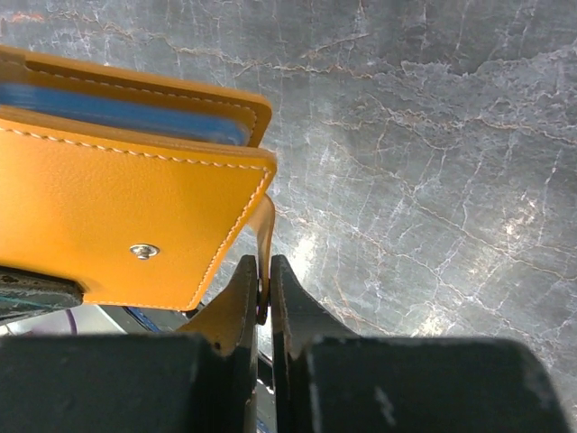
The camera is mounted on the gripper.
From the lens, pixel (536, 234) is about 17 cm away.
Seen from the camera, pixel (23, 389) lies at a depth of 3 cm.
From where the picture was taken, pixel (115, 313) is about 45 cm away.
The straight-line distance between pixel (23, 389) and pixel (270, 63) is 20 cm.
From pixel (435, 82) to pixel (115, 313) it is 42 cm.
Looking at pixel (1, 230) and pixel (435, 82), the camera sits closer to pixel (1, 230).
